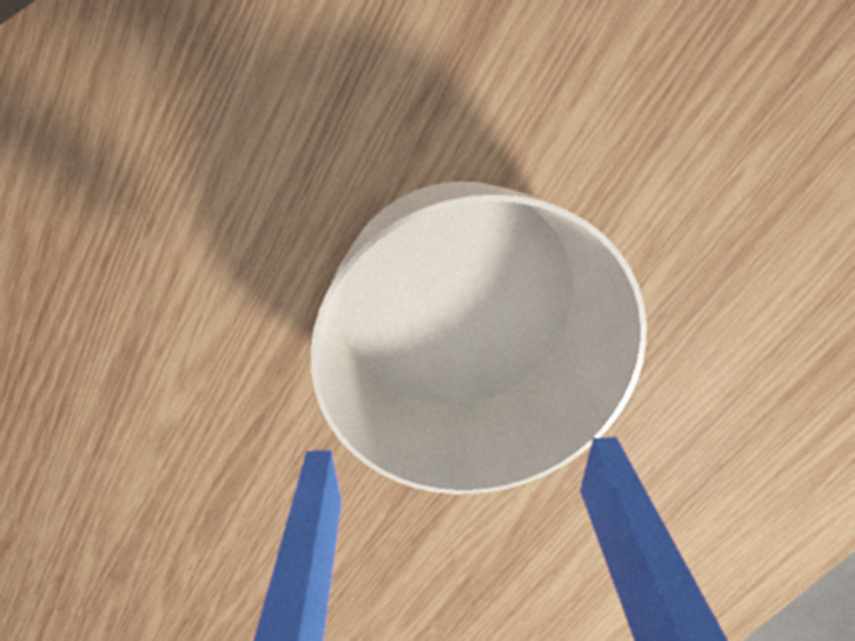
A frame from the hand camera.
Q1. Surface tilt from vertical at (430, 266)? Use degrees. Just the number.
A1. 90

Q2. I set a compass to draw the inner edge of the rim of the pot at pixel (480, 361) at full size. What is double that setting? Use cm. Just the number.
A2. 10.5

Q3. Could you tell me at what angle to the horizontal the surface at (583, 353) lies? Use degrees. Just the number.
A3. 85

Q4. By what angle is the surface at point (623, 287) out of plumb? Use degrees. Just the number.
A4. 3

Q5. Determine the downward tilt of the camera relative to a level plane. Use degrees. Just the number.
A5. 65

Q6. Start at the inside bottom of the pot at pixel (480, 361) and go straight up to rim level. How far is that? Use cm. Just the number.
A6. 5.0

